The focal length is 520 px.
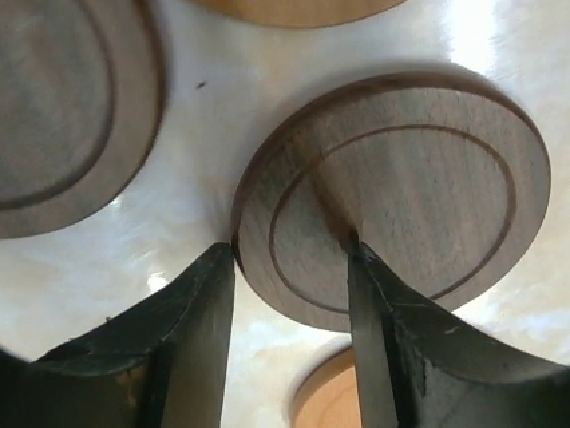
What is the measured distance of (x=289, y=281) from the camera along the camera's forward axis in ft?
0.52

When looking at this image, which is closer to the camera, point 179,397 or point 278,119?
point 179,397

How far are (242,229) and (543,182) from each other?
3.34 inches

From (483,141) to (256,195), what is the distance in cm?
6.0

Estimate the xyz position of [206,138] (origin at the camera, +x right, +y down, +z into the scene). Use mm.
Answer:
(-19, -19, 129)

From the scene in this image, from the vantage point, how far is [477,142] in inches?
5.24

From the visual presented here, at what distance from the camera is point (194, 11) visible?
4.30 inches

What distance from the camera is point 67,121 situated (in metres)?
0.12

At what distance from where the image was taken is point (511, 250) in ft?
0.53

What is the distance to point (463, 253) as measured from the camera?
0.16m

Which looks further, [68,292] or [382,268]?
[68,292]

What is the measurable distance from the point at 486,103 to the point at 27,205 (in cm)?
11.5

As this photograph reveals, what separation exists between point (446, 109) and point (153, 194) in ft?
0.26

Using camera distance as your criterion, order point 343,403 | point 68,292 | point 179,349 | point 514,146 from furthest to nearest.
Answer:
point 343,403 > point 68,292 > point 514,146 > point 179,349

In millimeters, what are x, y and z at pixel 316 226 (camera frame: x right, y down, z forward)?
(9, 3, 146)

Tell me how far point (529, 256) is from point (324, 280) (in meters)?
0.07

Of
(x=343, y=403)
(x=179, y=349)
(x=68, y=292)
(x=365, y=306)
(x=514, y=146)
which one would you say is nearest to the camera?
(x=179, y=349)

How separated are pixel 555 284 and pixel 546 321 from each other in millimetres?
20

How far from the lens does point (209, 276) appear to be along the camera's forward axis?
0.12 meters

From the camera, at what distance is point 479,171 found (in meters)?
0.14

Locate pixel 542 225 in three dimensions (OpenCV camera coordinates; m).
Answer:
(0.080, 0.003, 0.162)

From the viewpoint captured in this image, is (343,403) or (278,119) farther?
(343,403)

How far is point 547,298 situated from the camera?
186 mm
